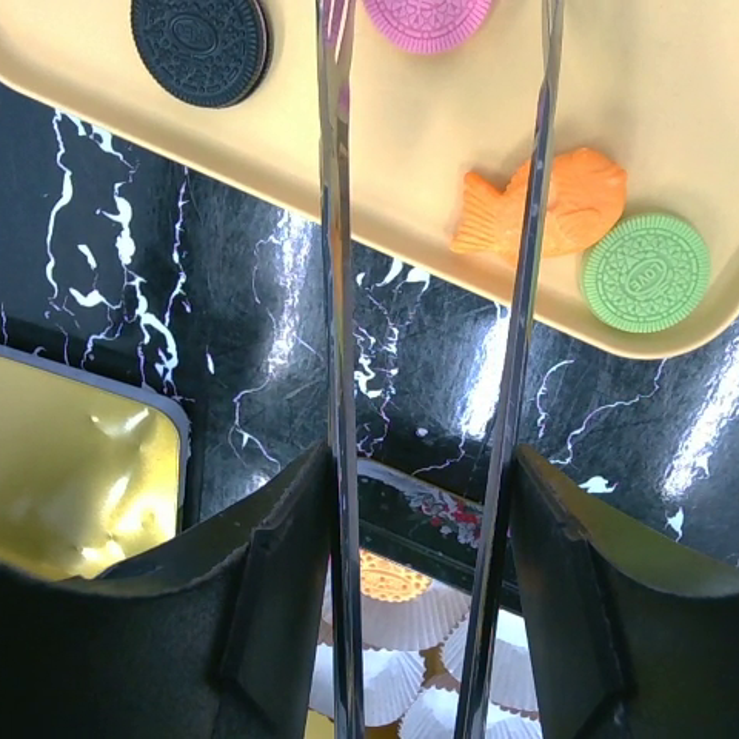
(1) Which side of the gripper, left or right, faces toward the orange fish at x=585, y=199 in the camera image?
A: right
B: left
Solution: A
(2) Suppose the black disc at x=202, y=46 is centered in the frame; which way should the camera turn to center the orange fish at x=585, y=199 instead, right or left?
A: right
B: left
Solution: A
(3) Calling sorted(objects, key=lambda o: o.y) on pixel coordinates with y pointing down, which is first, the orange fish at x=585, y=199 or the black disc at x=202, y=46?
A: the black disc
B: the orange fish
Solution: A
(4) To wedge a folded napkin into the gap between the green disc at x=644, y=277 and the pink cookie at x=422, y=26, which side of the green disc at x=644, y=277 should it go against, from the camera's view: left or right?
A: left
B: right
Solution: A
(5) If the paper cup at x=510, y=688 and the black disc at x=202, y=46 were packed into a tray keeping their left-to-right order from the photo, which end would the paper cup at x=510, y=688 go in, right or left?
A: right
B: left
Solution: A
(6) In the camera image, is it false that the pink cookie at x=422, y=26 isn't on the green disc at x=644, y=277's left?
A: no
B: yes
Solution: B
